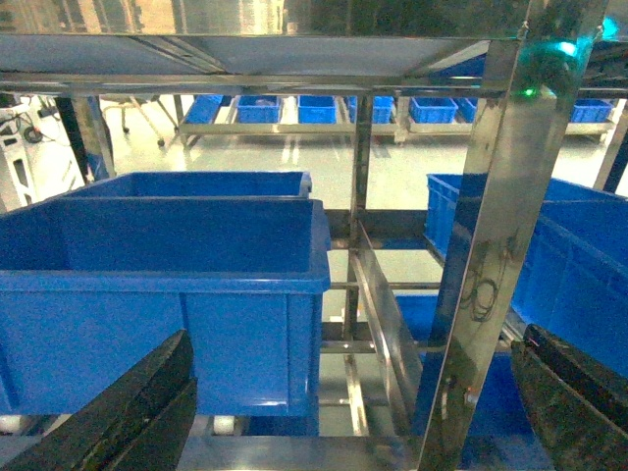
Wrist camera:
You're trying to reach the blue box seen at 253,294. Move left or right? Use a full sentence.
With respect to the fingers, the blue box seen at 253,294 is located on the left.
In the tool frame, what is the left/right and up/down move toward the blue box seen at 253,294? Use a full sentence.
In the gripper frame, pointing the fingers straight at the blue box seen at 253,294 calls for a shift of 7.3cm left and 16.1cm down.
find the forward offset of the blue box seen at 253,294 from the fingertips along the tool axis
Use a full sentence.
In the pointing direction, the distance still to close between the jaws and the blue box seen at 253,294 is 22.5cm.
